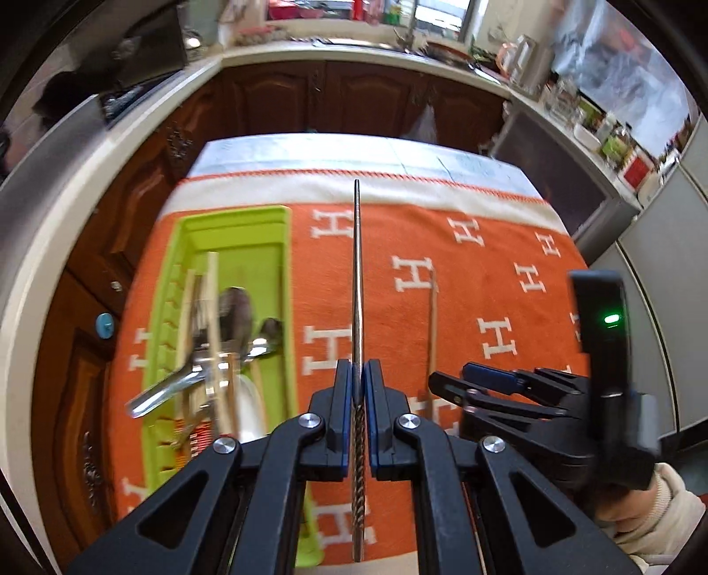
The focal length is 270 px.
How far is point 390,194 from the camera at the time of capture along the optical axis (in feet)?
1.130

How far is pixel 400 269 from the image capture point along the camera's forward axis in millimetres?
284

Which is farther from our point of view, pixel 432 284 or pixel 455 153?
pixel 455 153

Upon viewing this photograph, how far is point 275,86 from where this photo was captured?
0.679m

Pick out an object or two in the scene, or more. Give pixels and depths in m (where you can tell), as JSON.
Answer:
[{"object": "metal chopstick", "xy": [356, 283]}, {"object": "tray already held spoons", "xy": [241, 310], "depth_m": 0.204}, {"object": "green utensil tray", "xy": [288, 274], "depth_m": 0.210}, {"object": "orange blanket", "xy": [487, 230], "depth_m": 0.340}]

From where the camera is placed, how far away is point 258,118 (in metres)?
0.775

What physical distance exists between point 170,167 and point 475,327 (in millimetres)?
643

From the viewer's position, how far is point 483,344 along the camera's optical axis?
0.827 ft

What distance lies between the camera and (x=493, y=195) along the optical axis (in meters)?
0.393

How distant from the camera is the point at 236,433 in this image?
168 millimetres

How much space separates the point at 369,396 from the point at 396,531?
16.3 cm

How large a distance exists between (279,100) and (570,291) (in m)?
0.982

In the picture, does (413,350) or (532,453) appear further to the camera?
(413,350)

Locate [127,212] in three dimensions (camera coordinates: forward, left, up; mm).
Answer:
(320, 375, 145)

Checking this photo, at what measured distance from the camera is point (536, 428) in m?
0.102

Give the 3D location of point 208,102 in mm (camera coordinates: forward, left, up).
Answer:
(569, 432, 592)

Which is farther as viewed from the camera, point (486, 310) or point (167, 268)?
point (486, 310)

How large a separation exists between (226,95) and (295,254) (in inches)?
33.33
